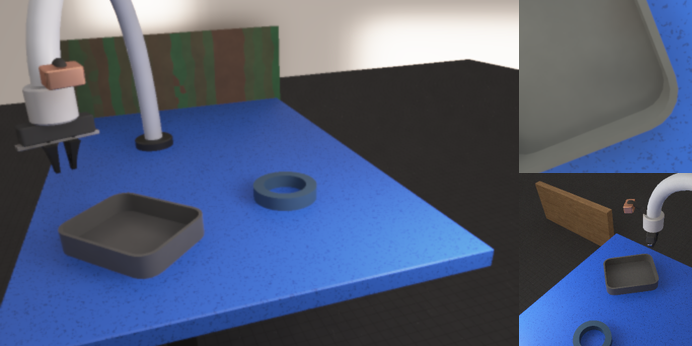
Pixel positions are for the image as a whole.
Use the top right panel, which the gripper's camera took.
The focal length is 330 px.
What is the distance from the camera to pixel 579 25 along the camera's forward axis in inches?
9.53

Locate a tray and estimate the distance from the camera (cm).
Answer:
[529, 27], 24.4 cm

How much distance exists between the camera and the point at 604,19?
240 millimetres

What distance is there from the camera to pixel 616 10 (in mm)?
238

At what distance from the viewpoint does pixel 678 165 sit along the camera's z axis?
0.863 ft

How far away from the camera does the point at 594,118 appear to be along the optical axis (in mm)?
255
